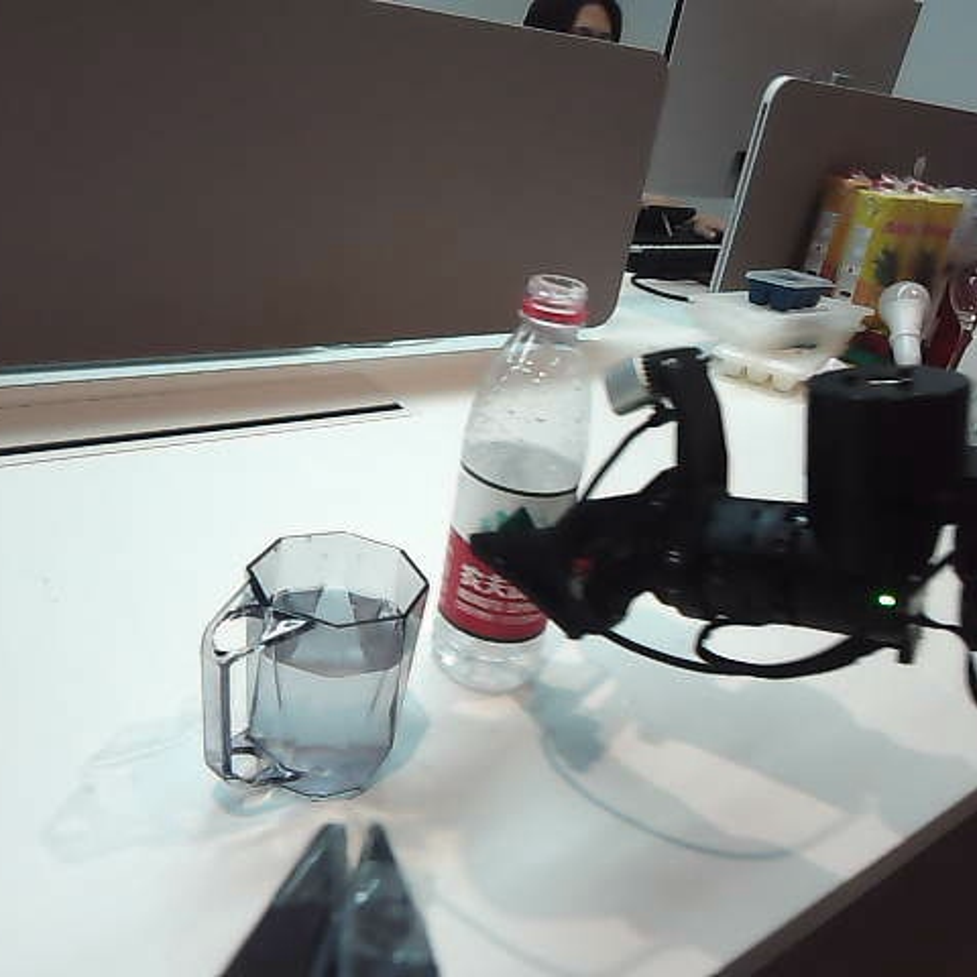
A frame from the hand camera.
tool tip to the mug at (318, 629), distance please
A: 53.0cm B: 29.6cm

B

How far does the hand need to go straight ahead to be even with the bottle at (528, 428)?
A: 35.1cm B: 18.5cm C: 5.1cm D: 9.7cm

A

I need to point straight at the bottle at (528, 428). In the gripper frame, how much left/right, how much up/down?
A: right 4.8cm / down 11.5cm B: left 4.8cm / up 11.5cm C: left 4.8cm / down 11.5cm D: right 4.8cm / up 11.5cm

A

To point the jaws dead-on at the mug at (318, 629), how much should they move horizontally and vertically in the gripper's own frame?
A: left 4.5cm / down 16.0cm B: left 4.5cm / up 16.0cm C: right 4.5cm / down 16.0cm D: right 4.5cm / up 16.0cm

A

